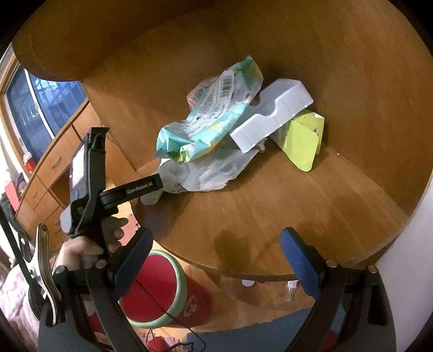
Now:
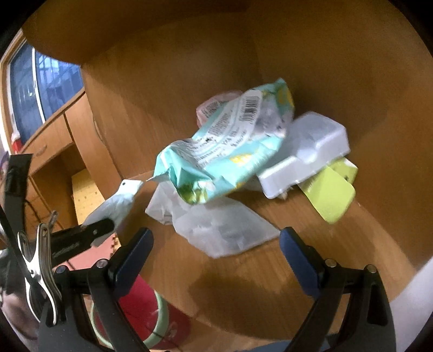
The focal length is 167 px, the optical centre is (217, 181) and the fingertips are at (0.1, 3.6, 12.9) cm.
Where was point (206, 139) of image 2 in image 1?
[196, 117]
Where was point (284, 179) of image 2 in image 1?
[254, 134]
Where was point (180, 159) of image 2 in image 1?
[170, 133]
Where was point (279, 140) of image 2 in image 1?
[244, 105]
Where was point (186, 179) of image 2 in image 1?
[174, 146]
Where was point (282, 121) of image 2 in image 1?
[249, 91]
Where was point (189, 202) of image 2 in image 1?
[178, 162]
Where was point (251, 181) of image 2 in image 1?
[228, 142]
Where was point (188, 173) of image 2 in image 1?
[175, 141]
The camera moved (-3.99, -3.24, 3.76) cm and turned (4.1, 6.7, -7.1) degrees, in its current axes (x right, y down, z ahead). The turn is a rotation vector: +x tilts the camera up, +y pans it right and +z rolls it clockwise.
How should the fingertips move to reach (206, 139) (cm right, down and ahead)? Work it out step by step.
Same point in image 1: (196, 117)
Lens distortion: small
Without the rotation = (196, 117) rotated by (-4.1, -6.7, 7.1) degrees = (184, 126)
Parallax in x = 184 − 206 = -22 px
Pixels from centre = 184 − 217 = -33 px
Depth = (focal length × move right − pixels from centre × move ahead) / parallax = (167 × (-3.99) − (-33) × 3.76) / (-22) = (-666.33 − (-124.08)) / (-22) = -542.25 / (-22) = 24.6 cm
Right of the camera ≈ -1.8 cm
Down from the camera ≈ -6.4 cm
From the fingertips = (right, down, depth) − fingertips = (-1.8, -6.4, 24.6) − (0.1, 3.6, 12.9) = (-1.9, -10.0, 11.7) cm
If I closed now, would that point be between the fingertips? no
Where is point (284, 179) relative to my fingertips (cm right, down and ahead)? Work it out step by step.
Same point in image 1: (254, 134)
Lens distortion: small
Without the rotation = (254, 134) rotated by (-4.1, -6.7, 7.1) degrees = (238, 151)
Parallax in x = 238 − 284 = -46 px
Pixels from centre = 238 − 217 = 21 px
Depth = (focal length × move right − pixels from centre × move ahead) / parallax = (167 × (-3.99) − 21 × 3.76) / (-46) = (-666.33 − 78.96) / (-46) = -745.29 / (-46) = 16.2 cm
Right of the camera ≈ 6.8 cm
Down from the camera ≈ -0.2 cm
From the fingertips = (right, down, depth) − fingertips = (6.8, -0.2, 16.2) − (0.1, 3.6, 12.9) = (6.7, -3.8, 3.3) cm
If I closed now, would that point be between the fingertips? no
